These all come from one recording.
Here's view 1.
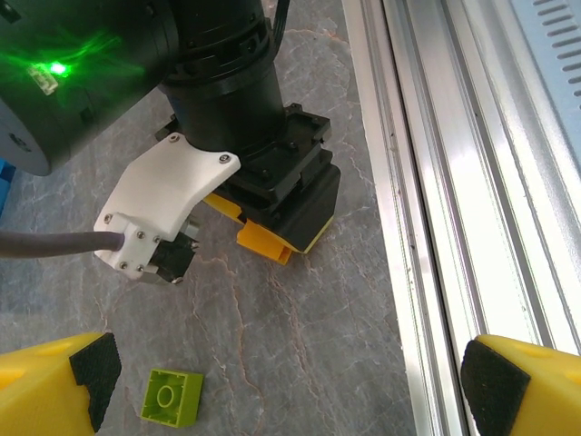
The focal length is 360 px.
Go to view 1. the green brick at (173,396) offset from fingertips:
left by 7.7 cm, down by 13.7 cm and forward by 9.0 cm
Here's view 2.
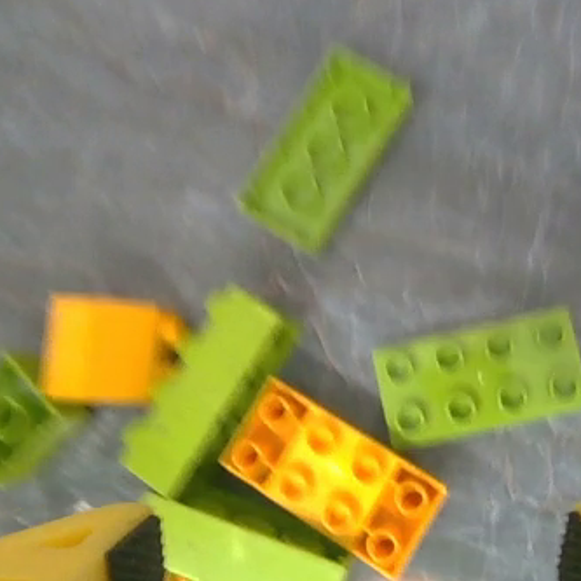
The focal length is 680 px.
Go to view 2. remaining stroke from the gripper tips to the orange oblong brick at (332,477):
9.1 cm
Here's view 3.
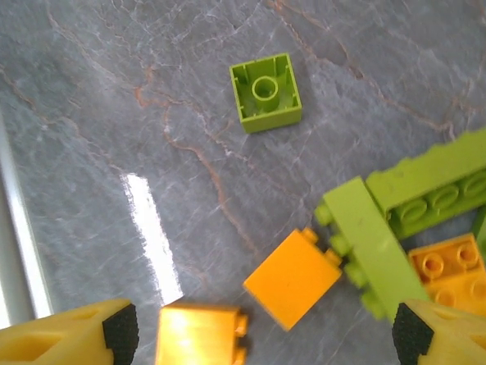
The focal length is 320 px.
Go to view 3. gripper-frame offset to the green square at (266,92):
right by 0.1 cm, up by 4.6 cm and forward by 11.0 cm
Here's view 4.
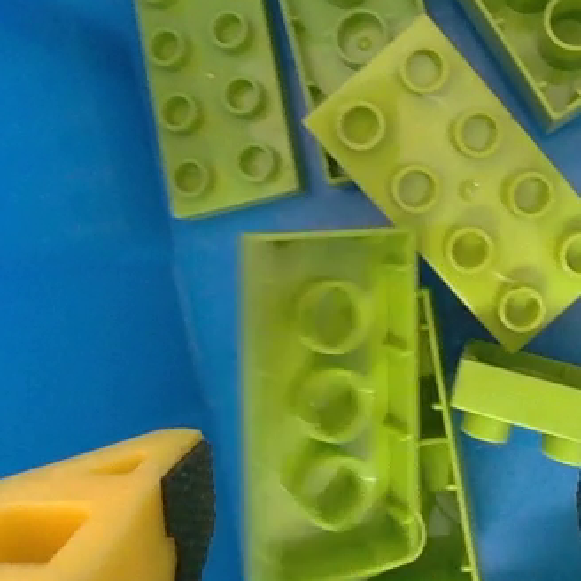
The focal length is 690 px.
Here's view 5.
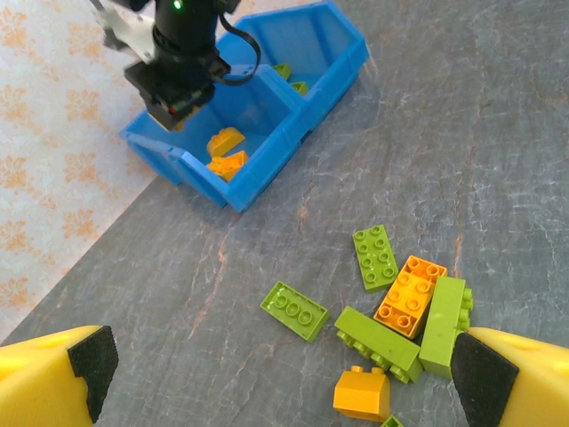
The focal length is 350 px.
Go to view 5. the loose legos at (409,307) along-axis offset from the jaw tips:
14.1 cm
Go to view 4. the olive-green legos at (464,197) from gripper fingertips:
5.7 cm
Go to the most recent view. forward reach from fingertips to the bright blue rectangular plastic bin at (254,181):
33.3 cm
